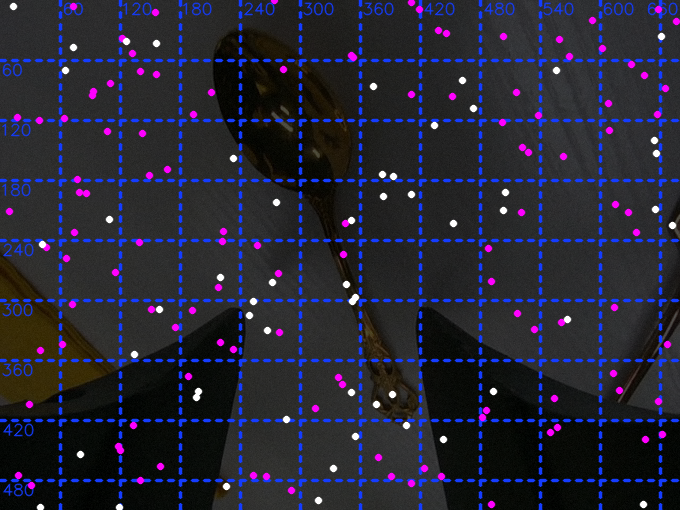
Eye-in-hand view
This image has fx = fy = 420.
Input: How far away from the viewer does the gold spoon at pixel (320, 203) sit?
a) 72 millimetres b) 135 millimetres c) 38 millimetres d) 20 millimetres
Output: b) 135 millimetres
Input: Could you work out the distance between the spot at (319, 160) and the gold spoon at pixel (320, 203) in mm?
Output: 22 millimetres
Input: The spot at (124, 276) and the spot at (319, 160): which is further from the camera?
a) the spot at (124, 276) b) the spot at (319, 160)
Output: a) the spot at (124, 276)
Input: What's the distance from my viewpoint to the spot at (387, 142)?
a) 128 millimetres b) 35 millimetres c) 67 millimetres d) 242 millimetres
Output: a) 128 millimetres
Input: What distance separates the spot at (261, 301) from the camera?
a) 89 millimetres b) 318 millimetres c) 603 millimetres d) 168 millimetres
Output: d) 168 millimetres
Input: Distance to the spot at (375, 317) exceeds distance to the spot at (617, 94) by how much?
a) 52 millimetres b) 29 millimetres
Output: a) 52 millimetres
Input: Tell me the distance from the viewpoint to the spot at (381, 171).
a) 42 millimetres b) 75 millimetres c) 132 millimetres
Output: c) 132 millimetres
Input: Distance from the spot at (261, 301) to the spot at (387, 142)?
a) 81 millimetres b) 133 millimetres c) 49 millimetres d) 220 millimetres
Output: a) 81 millimetres
